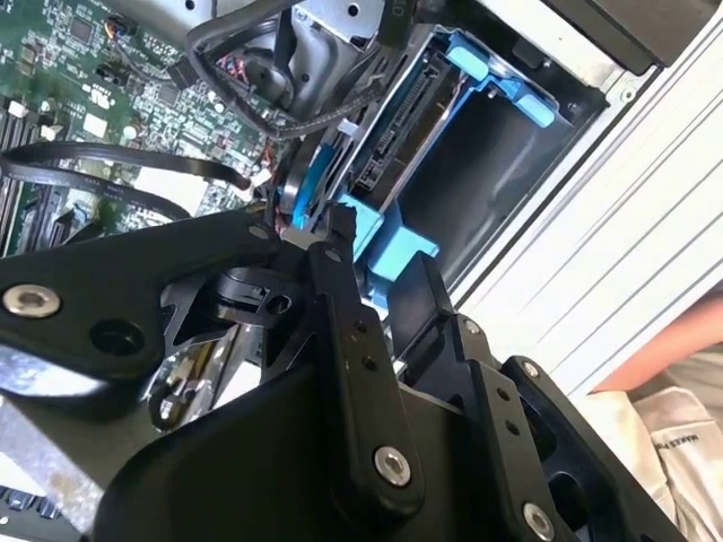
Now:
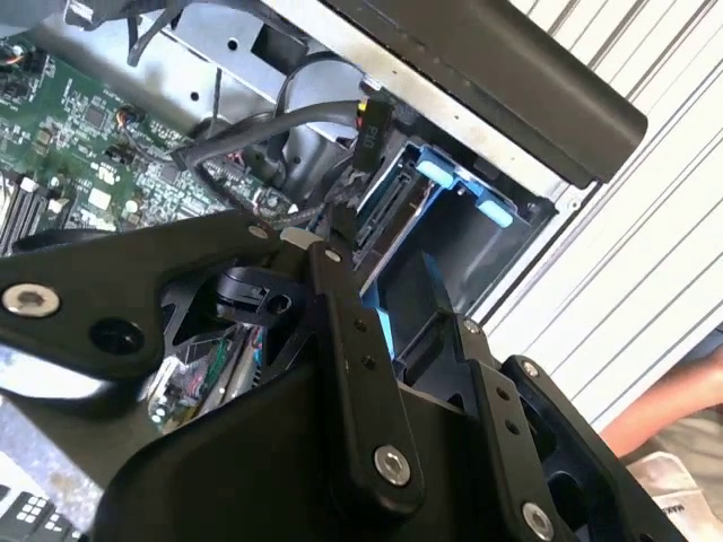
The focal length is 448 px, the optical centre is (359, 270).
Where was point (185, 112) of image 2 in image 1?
[180, 22]
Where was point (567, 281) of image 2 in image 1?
[594, 208]
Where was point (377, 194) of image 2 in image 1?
[400, 96]
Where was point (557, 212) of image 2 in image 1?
[607, 105]
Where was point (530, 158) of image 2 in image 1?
[580, 38]
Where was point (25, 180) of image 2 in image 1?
[13, 104]
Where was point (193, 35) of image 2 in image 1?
out of view
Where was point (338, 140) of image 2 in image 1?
[352, 41]
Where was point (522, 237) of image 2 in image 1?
[561, 142]
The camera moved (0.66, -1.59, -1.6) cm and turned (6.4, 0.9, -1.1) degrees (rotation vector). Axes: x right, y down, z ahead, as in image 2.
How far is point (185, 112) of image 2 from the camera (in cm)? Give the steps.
In image 1: (180, 22)
Lens distortion: small
With the camera's turn undone = (180, 22) rotated by (-6.4, -0.9, 1.1) degrees = (186, 79)
Parallax in y = 79 - 112 = -33 px
Pixels from centre = 79 - 270 = -191 px
Depth = (focal length × move down - pixels from centre × move ahead) / parallax = (448 × (-1.59) - (-191) × (-1.6)) / (-33) = (-712.32 - 305.6) / (-33) = -1017.92 / (-33) = 30.8 cm
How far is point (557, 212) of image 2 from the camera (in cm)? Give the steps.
In image 1: (607, 105)
Lens distortion: small
With the camera's turn undone = (607, 105) rotated by (-6.4, -0.9, 1.1) degrees = (592, 165)
Parallax in y = 165 - 212 = -47 px
Pixels from centre = 165 - 270 = -105 px
Depth = (focal length × move down - pixels from centre × move ahead) / parallax = (448 × (-1.59) - (-105) × (-1.6)) / (-47) = (-712.32 - 168) / (-47) = -880.32 / (-47) = 18.7 cm
